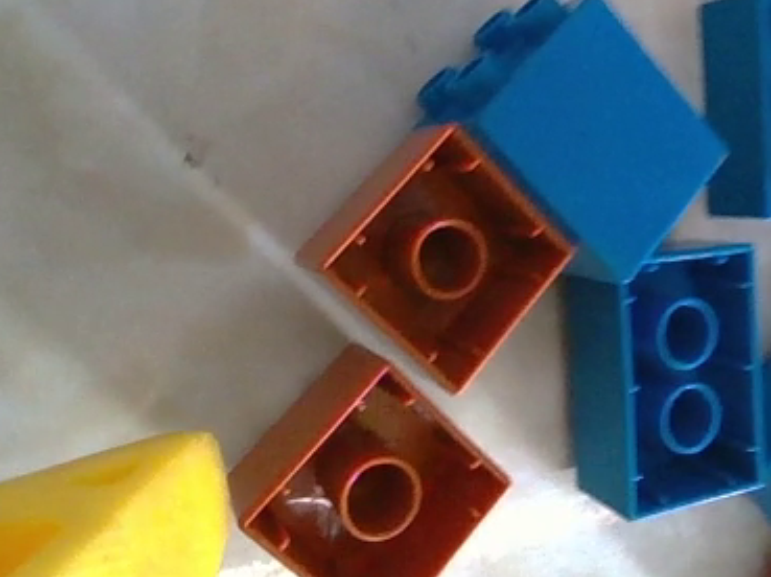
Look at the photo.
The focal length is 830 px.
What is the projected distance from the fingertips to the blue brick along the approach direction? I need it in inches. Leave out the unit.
2.1

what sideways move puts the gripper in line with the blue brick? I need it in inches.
right: 1.1

